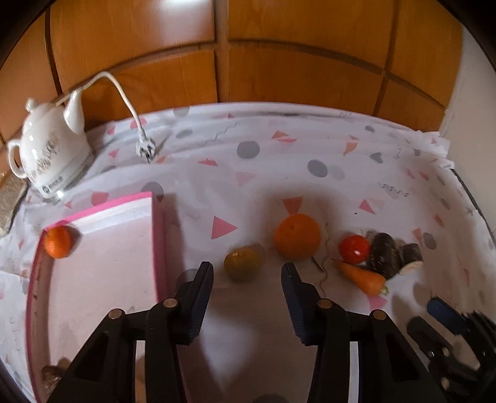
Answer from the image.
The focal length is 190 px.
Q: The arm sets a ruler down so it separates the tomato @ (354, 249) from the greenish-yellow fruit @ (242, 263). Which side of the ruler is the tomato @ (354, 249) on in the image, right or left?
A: right
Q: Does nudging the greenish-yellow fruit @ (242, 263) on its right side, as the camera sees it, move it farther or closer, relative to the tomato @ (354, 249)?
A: farther
